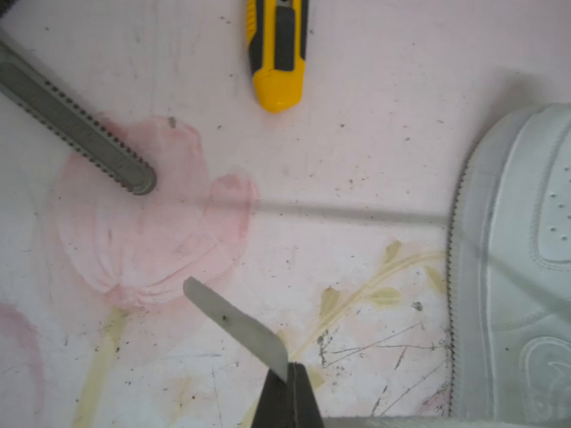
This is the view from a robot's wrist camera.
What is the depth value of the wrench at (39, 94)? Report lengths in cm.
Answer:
14.4cm.
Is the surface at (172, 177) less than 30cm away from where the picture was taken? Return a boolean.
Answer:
True
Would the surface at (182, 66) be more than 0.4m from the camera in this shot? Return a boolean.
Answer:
False
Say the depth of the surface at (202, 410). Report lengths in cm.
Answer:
17.9cm.
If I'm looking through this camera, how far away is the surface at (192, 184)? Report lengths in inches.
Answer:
6.8in.
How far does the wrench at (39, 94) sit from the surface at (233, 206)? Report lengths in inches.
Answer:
4.3in.
